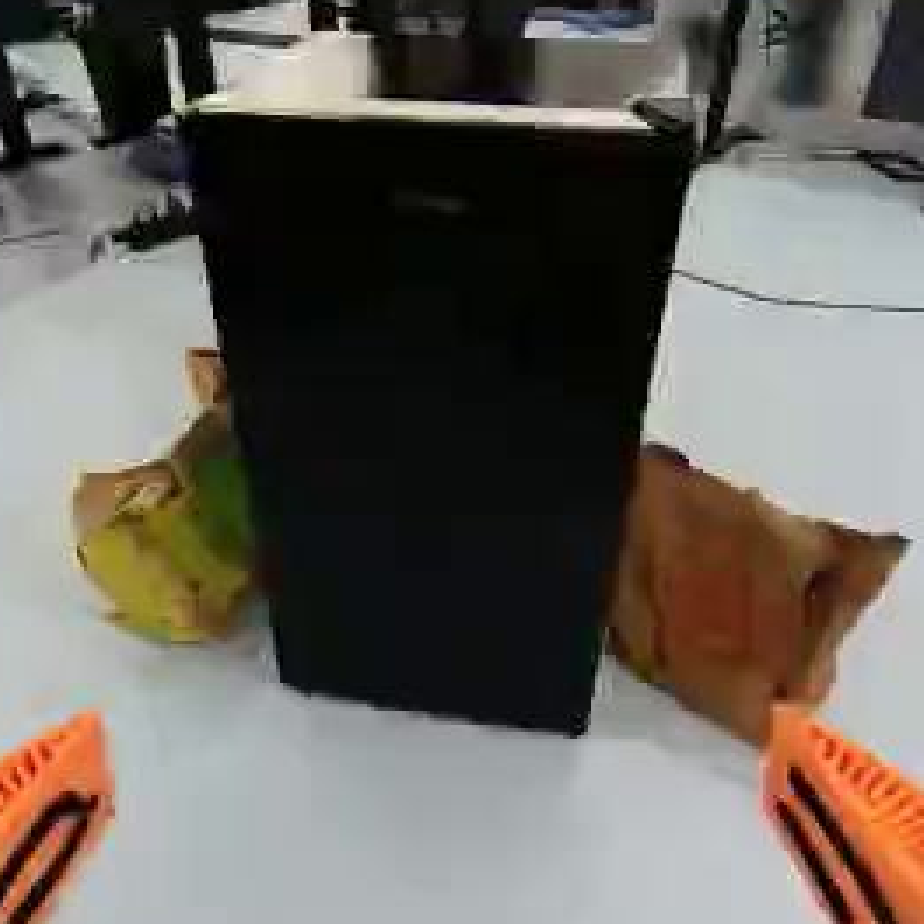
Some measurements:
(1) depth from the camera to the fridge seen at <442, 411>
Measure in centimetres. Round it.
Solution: 87 centimetres
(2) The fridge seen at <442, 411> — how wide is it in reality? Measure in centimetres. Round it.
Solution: 44 centimetres
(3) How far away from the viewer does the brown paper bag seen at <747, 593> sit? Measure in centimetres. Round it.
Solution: 113 centimetres
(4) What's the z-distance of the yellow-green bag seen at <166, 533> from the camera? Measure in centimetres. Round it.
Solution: 124 centimetres
